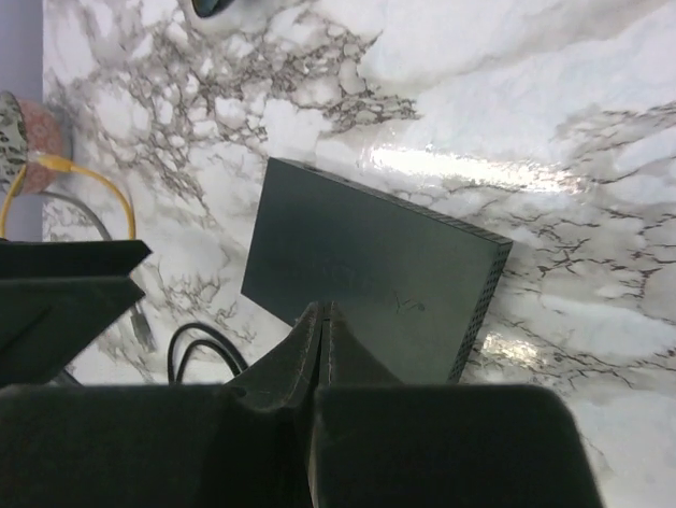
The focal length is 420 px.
The point at (275, 240) vs the point at (488, 38): how much deeper into the scene is the first? -> about 6.6cm
How far is the point at (33, 341) from where the picture was taken? -> about 17.9cm
what is distance of the point at (263, 298) to the camera -> about 28.8cm
What's the length of the vector from the point at (263, 298) to the point at (275, 240)? -> about 4.2cm
Can you tell how far the point at (180, 114) is from the camera? -> about 37.2cm
What's the depth of the point at (469, 138) in this frame? -> about 22.1cm
what is distance of the point at (605, 13) to the camera -> about 18.1cm
What's the distance between the point at (33, 341) and the point at (469, 138)? -> about 22.6cm
